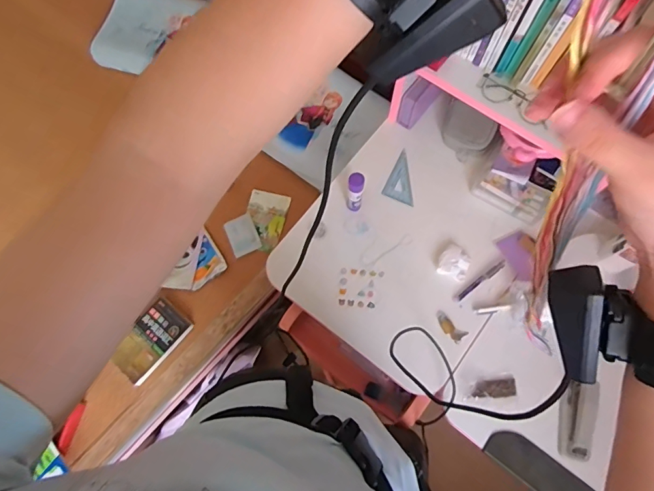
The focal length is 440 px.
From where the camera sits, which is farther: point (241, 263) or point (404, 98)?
point (241, 263)

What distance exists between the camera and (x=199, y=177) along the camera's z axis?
24.7 centimetres

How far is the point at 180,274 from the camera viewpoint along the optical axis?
1015 mm

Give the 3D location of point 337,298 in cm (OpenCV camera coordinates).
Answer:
(1.9, 10.2, 83.2)

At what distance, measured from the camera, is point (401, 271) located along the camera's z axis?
840mm

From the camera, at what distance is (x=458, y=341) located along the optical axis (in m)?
0.801

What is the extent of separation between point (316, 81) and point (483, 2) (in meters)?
0.090

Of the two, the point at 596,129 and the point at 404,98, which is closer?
the point at 596,129

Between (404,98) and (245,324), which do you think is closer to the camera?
(404,98)

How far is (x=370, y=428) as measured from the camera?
0.455 meters

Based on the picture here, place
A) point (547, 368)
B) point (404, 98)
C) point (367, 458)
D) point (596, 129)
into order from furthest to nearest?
1. point (404, 98)
2. point (547, 368)
3. point (367, 458)
4. point (596, 129)

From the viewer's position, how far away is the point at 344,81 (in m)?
1.088

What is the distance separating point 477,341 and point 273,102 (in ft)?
2.271

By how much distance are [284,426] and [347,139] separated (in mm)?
793

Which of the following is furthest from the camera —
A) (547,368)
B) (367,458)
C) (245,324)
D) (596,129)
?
(245,324)

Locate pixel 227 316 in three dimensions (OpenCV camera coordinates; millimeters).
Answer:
(-226, 163, 990)

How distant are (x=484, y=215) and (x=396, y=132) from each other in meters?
0.260

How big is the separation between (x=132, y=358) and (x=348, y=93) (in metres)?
0.795

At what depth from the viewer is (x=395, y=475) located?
0.434m

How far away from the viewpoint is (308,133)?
3.526ft

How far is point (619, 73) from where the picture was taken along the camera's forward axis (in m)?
0.190

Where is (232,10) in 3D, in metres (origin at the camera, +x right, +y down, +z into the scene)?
(-0.045, -0.113, 0.210)

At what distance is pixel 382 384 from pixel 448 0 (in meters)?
0.796
